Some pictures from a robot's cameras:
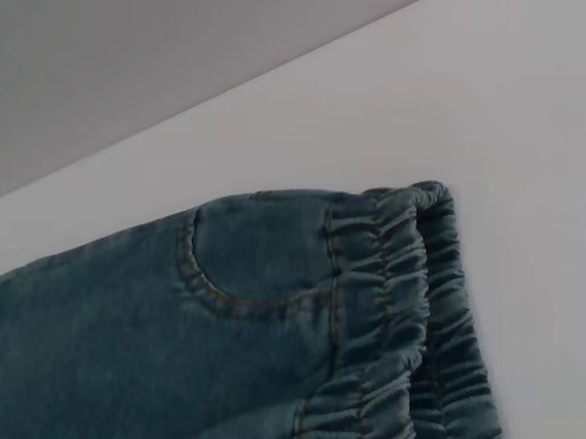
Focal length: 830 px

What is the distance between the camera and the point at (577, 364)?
approx. 338 millimeters
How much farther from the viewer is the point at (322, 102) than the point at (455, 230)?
approx. 94 millimeters
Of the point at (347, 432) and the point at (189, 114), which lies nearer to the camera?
the point at (347, 432)
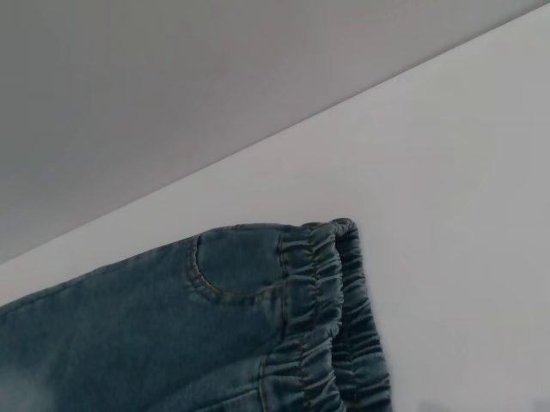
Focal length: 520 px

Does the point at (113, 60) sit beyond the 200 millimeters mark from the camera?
yes
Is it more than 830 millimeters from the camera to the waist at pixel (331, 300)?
no
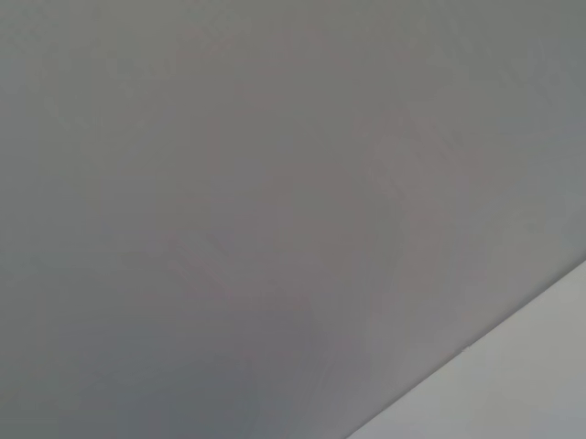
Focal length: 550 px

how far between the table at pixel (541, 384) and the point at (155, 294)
approx. 262 millimeters
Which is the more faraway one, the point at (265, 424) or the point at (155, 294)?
the point at (265, 424)
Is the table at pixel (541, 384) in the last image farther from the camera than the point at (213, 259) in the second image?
no
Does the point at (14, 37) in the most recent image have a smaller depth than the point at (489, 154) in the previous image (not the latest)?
yes
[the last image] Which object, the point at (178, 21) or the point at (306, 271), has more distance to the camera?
the point at (306, 271)
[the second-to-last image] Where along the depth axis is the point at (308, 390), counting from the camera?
approx. 327 millimeters
